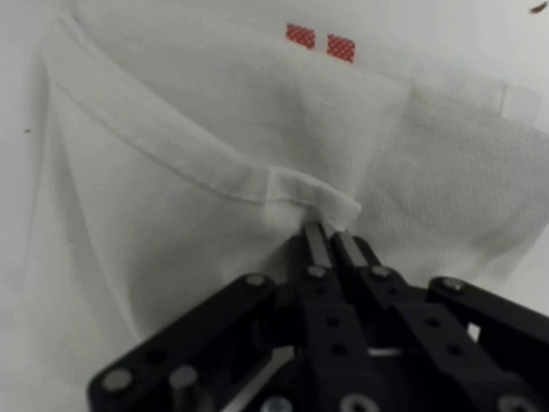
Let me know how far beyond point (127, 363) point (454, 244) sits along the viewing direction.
0.083 m
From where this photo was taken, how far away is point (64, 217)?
0.164 m
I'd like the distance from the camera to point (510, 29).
0.170 m
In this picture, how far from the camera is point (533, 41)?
0.173 m
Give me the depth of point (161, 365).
0.086 m
